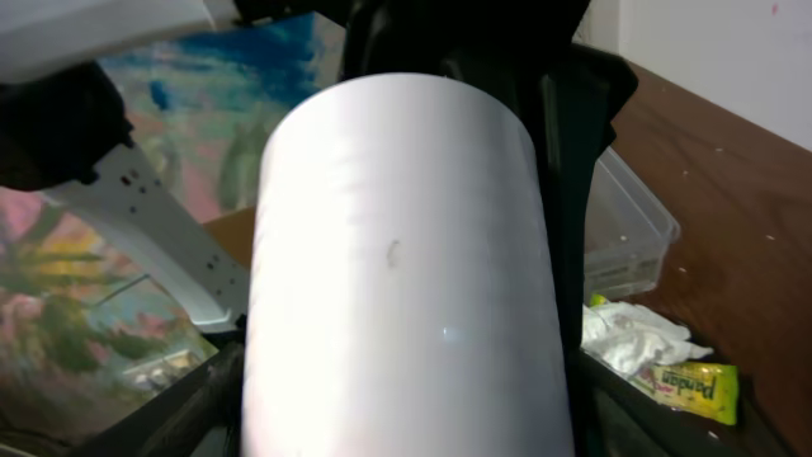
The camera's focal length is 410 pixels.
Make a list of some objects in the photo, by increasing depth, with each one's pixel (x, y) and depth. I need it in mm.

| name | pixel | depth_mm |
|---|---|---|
| yellow snack packet | [706, 390] | 378 |
| crumpled white tissue | [628, 338] | 407 |
| colorful painting | [86, 337] | 1208 |

